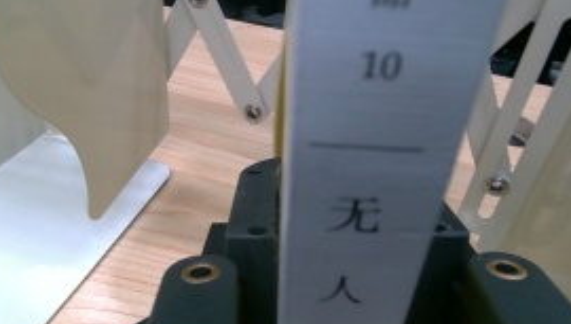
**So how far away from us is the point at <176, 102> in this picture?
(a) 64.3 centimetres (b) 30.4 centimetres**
b

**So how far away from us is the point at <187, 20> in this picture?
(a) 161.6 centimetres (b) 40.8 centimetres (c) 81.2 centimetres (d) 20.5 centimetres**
d

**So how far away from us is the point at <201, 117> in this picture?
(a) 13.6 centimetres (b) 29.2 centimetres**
b

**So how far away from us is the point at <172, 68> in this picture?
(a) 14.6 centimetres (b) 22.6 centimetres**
b

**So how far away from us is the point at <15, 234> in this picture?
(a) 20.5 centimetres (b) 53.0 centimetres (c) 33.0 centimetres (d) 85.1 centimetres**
a

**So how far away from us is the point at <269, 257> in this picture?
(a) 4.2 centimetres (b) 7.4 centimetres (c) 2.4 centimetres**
b

